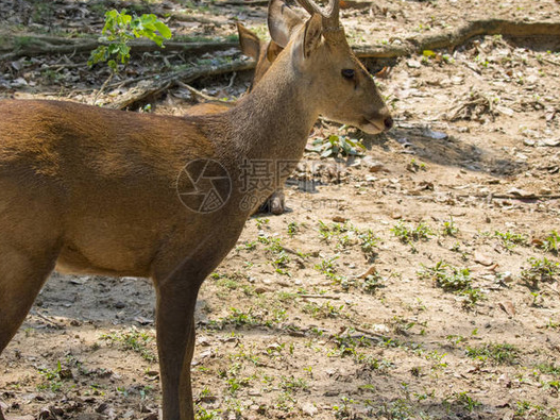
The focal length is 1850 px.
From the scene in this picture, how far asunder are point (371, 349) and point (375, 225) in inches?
118

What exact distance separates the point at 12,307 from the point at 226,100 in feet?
31.2

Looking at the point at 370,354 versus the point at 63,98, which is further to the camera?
the point at 63,98

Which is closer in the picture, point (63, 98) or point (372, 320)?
point (372, 320)

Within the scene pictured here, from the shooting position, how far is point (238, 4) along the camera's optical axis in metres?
21.5

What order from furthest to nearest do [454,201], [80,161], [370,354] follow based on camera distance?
[454,201], [370,354], [80,161]

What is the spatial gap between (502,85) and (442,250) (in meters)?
6.19

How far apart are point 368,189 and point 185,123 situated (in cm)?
623

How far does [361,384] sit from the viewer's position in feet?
34.9

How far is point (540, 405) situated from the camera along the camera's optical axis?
1049 cm

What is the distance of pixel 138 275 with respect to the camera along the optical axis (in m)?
9.12

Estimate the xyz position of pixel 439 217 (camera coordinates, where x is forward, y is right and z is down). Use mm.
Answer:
(14853, 1276, 59)

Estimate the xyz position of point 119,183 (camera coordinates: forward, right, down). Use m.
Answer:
(8.56, -0.74, -0.12)

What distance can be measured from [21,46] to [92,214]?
31.8ft

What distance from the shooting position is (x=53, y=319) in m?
11.4

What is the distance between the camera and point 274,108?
987 cm

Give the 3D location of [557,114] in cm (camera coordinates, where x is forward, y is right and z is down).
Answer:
(1872, 280, -97)

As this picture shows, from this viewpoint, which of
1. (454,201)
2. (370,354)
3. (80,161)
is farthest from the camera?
(454,201)

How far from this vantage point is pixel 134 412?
9.94m

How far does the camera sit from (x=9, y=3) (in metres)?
20.4

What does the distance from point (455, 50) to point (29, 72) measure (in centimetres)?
535

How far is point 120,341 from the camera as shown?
11079mm

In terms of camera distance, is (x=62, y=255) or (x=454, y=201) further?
(x=454, y=201)
